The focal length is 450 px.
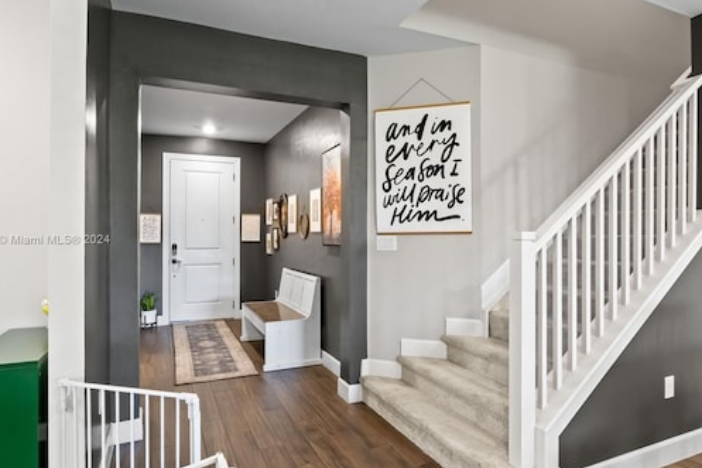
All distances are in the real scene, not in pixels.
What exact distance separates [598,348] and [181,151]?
19.7 feet

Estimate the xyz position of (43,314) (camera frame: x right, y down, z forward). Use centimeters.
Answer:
(-171, 45, 262)

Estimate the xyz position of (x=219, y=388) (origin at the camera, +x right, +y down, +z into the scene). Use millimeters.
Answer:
(-1088, 1288, 3799)

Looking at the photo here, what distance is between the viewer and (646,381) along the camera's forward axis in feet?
7.63

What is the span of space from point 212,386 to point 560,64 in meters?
3.92

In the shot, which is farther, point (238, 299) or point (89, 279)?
point (238, 299)

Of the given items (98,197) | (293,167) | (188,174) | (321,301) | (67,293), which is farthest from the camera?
(188,174)

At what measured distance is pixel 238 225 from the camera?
272 inches

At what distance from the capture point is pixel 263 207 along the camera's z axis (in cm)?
709

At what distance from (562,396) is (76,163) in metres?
2.37

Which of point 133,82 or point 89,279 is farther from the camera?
point 133,82

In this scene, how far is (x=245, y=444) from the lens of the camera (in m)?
2.79

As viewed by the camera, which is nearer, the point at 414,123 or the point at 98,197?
the point at 98,197

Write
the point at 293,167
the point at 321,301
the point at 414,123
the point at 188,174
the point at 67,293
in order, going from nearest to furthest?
1. the point at 67,293
2. the point at 414,123
3. the point at 321,301
4. the point at 293,167
5. the point at 188,174

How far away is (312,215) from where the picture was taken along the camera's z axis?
4.79m

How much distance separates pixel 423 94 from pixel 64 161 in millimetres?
2429

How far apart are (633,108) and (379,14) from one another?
260 centimetres

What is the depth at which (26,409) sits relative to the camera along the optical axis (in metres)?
1.85

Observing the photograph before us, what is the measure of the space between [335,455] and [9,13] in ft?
10.1

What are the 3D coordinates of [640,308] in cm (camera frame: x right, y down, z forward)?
(155, 40, 229)

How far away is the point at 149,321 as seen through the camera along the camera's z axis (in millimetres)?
6226

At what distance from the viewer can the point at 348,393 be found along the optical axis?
11.3 ft

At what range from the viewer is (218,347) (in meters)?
5.11
